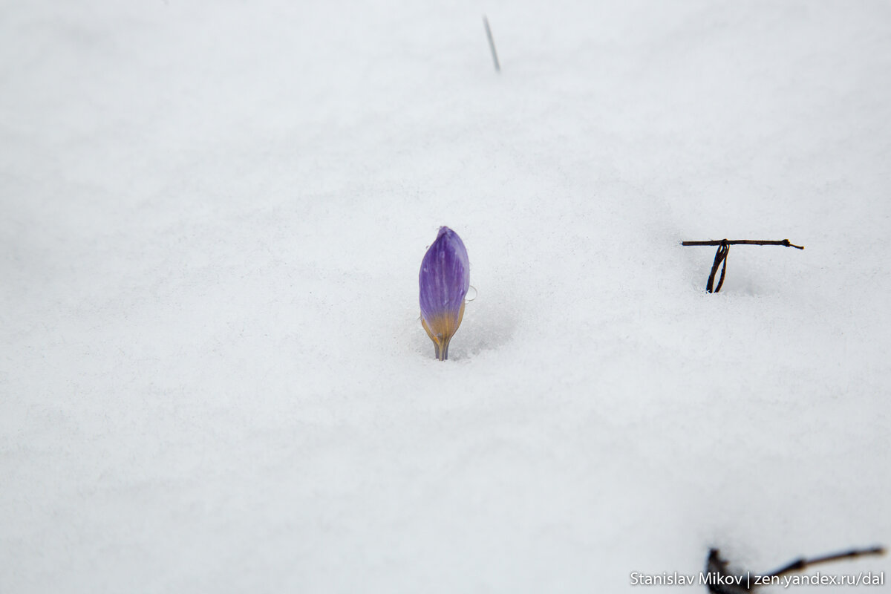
Query: Actual length of the thin dark stick in snow @ column 726, row 250, please. (Unit: millimeters) Digits only.
Result: 41
Query: For a two-finger grasp, how wide is the purple crocus flower in millimeters? Digits only.
Result: 15
Query: What length does the purple crocus flower have in millimeters? Digits only.
Result: 41
Query: How far back from the lens is the thin dark stick in snow @ column 726, row 250 in millimeters? Digits only.
Result: 227
Query: Which sits in front relative to the camera, the dark branch @ column 825, row 559 or the purple crocus flower?
Result: dark branch
Query: How much is the distance from the purple crocus flower @ column 442, row 288 to the dark branch @ column 825, row 559 in millimeters? Digits only.
Result: 121
